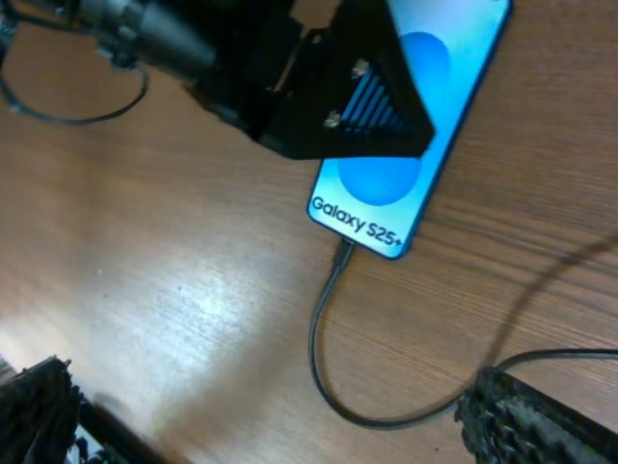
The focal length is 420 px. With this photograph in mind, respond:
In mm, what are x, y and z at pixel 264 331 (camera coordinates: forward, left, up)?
(345, 37, -83)

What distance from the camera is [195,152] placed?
365 millimetres

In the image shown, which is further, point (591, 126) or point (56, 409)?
point (591, 126)

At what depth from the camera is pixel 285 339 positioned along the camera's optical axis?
334mm

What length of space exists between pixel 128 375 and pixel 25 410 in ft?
1.45

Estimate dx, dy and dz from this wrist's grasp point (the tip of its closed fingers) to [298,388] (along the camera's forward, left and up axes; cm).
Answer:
(23.9, 0.1, -9.0)

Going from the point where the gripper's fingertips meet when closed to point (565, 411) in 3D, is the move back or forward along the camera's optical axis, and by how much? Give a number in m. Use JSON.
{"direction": "back", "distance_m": 0.021}

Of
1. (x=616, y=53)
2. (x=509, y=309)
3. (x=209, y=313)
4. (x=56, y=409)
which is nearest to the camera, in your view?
(x=56, y=409)

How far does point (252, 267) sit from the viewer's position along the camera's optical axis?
0.34 m

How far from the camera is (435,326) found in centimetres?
26.9

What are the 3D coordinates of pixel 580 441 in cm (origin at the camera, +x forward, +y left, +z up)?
(6.6, -4.0, -3.1)

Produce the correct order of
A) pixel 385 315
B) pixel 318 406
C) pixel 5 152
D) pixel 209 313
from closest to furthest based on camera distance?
pixel 385 315
pixel 318 406
pixel 209 313
pixel 5 152

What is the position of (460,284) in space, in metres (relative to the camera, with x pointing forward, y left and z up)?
(0.258, -0.090, -0.031)

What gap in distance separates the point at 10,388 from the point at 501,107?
248 mm

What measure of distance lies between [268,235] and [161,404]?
0.24 meters

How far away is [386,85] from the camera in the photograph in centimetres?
17.2

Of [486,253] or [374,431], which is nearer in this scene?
[486,253]

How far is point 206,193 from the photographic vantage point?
1.193 ft

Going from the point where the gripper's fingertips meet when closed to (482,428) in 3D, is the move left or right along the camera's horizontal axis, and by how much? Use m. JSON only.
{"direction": "right", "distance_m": 0.045}

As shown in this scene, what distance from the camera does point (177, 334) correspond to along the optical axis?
0.41 metres

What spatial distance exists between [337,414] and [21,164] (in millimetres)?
538

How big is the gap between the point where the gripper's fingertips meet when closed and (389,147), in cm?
12.9

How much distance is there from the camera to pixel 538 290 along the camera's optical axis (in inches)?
9.31

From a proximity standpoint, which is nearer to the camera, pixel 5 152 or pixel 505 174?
pixel 505 174

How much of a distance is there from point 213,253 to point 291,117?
231 millimetres

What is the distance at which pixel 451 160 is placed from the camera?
25.3 centimetres

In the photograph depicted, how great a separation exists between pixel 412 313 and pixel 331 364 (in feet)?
0.25
